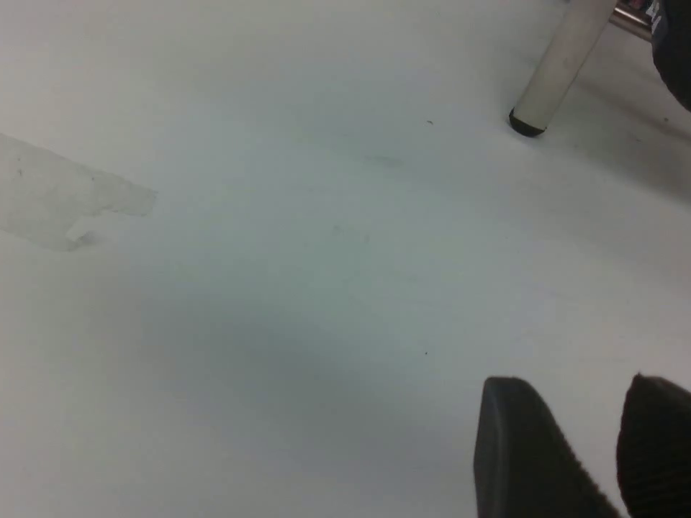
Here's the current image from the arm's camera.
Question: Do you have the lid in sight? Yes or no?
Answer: no

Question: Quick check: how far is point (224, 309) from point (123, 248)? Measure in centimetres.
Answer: 4.7 cm

